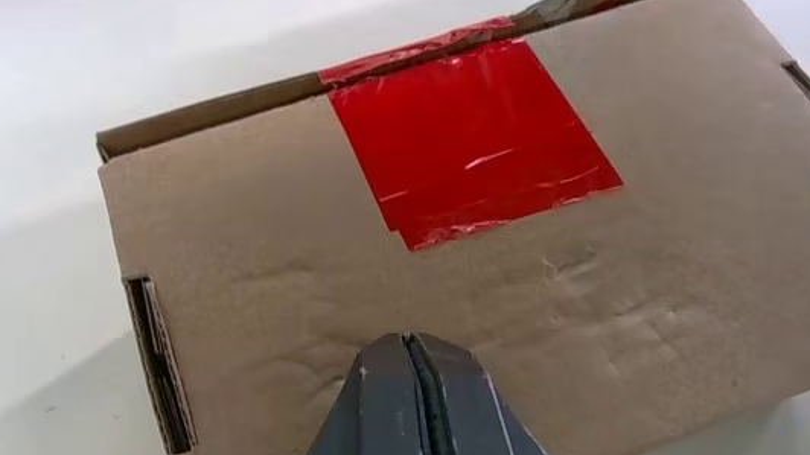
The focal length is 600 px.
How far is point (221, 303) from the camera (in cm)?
10.7
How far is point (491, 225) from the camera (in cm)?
11.2
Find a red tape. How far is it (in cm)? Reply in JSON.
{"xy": [472, 137], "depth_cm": 12.0}
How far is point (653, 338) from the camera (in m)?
0.102
